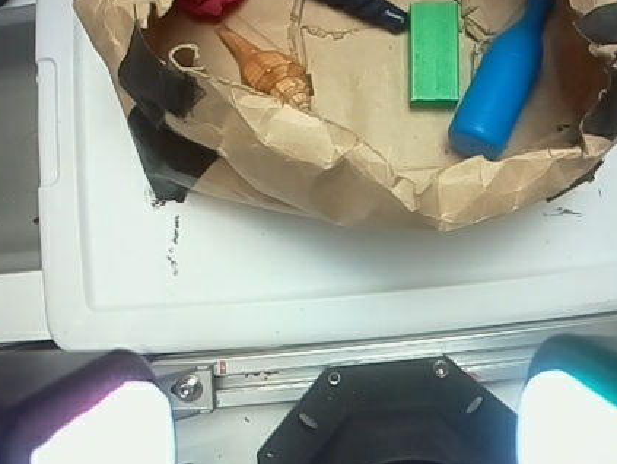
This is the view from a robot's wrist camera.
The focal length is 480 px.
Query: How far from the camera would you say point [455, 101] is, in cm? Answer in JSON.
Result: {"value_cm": 27.6}
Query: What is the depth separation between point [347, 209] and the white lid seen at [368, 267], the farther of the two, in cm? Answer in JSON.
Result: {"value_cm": 9.2}
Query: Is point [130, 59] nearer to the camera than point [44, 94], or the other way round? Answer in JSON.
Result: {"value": "point [130, 59]"}
